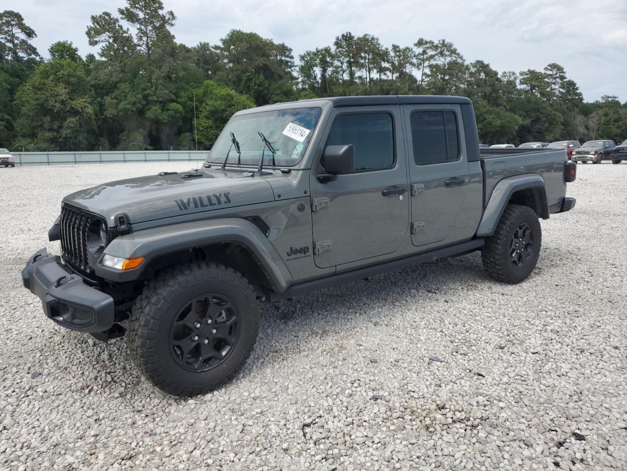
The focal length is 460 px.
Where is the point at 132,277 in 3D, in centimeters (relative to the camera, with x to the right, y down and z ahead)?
(-107, 25, 275)

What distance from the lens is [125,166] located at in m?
29.8

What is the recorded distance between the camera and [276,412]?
9.77 feet

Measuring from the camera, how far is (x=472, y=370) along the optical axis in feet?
11.3

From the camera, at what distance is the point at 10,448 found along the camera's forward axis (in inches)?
104

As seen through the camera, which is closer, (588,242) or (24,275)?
(24,275)

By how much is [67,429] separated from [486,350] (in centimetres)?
304

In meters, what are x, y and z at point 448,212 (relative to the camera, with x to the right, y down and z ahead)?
(1.31, -0.22, 4.47)

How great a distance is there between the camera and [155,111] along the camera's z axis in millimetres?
57781

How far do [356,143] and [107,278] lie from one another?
7.15ft

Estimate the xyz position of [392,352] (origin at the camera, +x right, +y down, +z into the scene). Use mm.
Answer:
(634, 936, 3719)

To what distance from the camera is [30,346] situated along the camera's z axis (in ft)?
12.7

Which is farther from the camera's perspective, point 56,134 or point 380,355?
point 56,134

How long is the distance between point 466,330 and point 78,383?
123 inches

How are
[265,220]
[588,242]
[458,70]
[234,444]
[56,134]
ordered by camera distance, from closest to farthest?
[234,444] < [265,220] < [588,242] < [56,134] < [458,70]

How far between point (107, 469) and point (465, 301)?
3.52 m

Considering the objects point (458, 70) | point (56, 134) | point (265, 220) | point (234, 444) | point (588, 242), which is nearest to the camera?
point (234, 444)

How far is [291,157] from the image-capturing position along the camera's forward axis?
12.0 ft

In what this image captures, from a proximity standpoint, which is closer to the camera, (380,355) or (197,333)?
(197,333)

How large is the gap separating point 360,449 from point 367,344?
1283mm

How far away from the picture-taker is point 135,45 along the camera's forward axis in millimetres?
60188

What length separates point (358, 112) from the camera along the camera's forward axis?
153 inches

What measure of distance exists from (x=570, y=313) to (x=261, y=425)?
317cm
